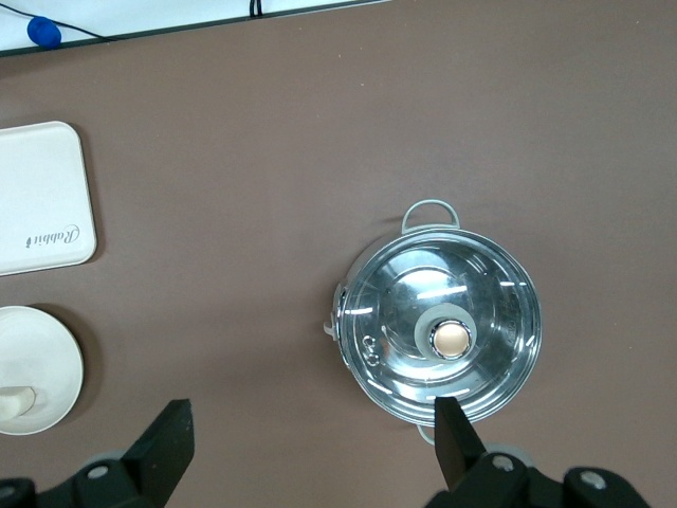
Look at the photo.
point <44, 309> z-depth (cm) = 63.7
point <109, 102> depth value (cm) = 62.3
point <346, 318> camera depth (cm) = 50.9
